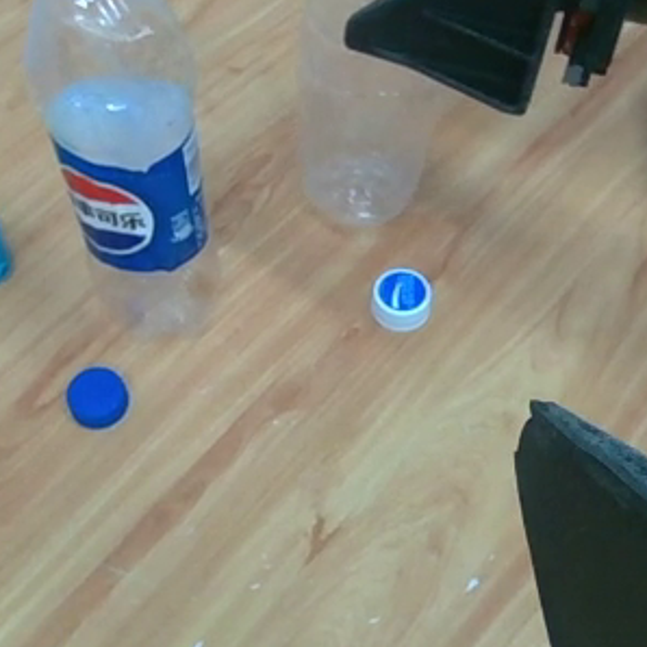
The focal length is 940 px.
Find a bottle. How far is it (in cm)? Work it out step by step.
Position in the image: (111, 72)
Edge pixels: (53, 142), (193, 96)
Size in pixels = √((193 − 53)² + (142 − 96)²) = 147 px
True size ≈ 5.9 cm
Depth = focal length × true size / size in pixels = 940 × 5.9 / 147 = 37.7 cm
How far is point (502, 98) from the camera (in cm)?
36.3
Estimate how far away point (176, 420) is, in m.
0.47
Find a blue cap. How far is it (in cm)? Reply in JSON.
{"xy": [98, 389], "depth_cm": 46.7}
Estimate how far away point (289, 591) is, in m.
0.42
